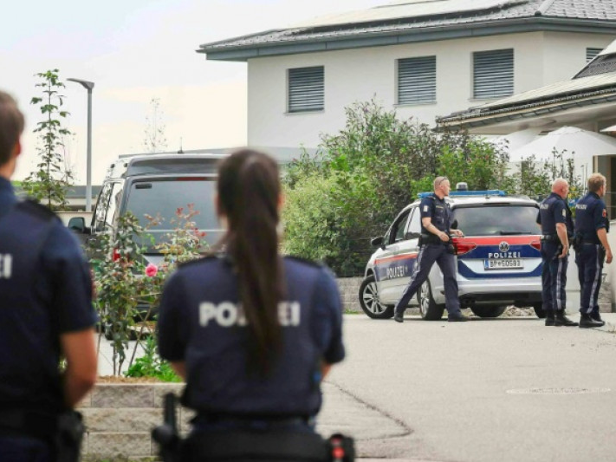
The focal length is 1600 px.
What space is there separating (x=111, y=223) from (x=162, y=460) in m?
16.0

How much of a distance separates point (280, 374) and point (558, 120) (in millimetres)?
27962

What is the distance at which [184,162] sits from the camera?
67.2ft

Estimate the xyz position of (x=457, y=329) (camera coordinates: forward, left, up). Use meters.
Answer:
(19.26, -1.80, -1.18)

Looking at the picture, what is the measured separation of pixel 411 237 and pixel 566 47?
2421 cm

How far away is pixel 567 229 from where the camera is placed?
19.3m

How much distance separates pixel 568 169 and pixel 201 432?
27787 millimetres

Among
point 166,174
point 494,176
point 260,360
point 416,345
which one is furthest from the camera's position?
point 494,176

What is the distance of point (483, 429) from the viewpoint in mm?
10024

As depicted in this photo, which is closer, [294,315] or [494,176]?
[294,315]

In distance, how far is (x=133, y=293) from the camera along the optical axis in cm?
1006

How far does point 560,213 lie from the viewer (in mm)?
19059

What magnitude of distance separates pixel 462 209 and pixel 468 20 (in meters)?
24.0

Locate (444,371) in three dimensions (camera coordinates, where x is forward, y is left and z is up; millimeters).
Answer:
(13916, -1186, -1216)

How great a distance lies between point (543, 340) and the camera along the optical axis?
1729cm

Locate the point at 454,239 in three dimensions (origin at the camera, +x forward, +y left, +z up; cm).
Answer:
(2095, -191, -11)

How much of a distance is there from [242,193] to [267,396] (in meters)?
0.50

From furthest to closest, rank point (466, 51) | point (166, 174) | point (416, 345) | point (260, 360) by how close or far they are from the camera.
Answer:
point (466, 51) > point (166, 174) > point (416, 345) > point (260, 360)

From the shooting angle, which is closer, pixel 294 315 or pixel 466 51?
pixel 294 315

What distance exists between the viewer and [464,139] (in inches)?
1239

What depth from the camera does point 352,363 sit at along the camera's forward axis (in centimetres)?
1484

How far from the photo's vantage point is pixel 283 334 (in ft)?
13.0

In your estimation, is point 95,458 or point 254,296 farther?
point 95,458
